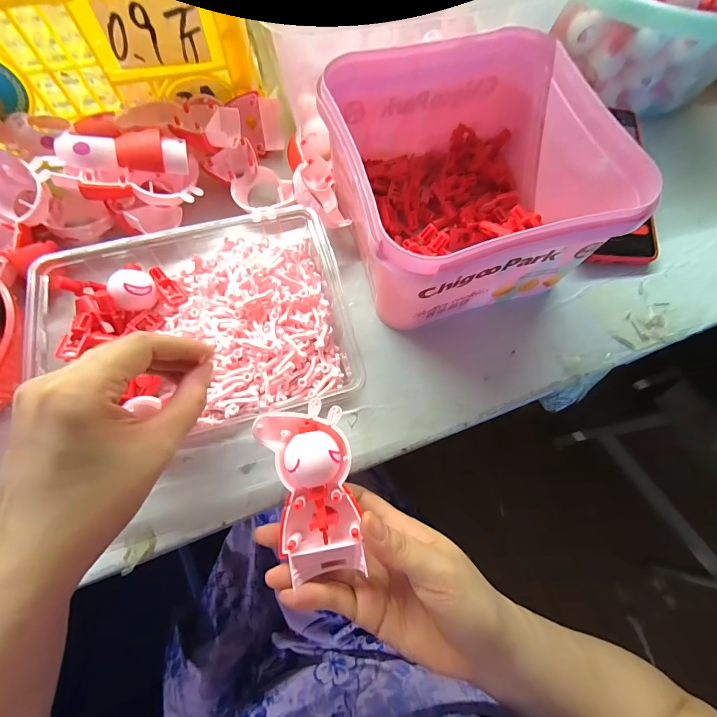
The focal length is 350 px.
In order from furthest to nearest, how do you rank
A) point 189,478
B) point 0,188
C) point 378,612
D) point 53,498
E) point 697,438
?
1. point 697,438
2. point 0,188
3. point 189,478
4. point 378,612
5. point 53,498

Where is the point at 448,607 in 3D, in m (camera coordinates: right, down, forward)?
(0.051, 0.140, 0.198)

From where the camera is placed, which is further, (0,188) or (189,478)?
(0,188)

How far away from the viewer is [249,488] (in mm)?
257

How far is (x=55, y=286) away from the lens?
0.870 ft

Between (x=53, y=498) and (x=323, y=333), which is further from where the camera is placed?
(x=323, y=333)

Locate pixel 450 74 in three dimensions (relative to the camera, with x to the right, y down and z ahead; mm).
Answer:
(77, -238, 294)

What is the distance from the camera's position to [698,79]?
1.177 feet

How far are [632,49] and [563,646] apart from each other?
1.721 ft

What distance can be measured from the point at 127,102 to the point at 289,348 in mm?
293

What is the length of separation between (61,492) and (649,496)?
1.06 metres

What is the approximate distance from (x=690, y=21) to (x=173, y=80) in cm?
46.5

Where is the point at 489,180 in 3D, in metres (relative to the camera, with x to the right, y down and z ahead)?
(0.130, -0.176, 0.347)

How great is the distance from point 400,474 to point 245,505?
2.537 ft

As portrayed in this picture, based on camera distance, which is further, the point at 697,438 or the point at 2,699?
the point at 697,438

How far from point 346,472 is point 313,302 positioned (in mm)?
136

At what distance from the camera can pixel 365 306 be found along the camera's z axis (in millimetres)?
315

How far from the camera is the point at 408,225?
32.7 cm

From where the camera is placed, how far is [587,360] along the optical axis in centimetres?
29.8

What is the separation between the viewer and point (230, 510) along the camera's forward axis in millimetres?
251

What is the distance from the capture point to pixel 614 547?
950mm

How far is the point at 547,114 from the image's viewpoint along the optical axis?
0.29 metres

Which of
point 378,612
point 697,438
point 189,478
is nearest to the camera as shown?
point 378,612
